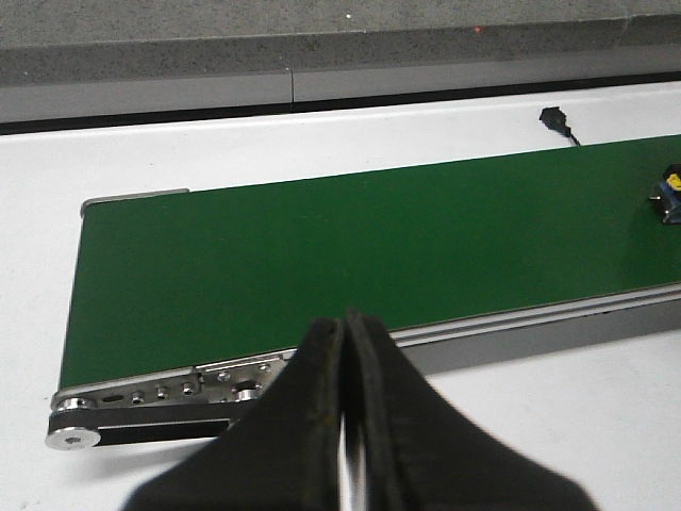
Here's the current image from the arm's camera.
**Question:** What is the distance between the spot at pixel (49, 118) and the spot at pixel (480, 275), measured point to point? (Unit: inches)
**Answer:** About 18.5 in.

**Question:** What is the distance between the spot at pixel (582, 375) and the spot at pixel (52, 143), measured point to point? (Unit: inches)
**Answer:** About 21.2 in.

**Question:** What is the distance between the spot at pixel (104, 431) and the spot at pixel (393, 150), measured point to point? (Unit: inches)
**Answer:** About 15.1 in.

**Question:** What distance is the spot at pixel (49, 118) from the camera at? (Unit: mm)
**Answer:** Estimated at 556 mm.

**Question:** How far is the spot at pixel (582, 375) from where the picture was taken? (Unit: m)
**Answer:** Estimated at 0.402 m.

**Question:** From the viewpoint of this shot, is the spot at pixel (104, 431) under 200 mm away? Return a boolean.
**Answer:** false

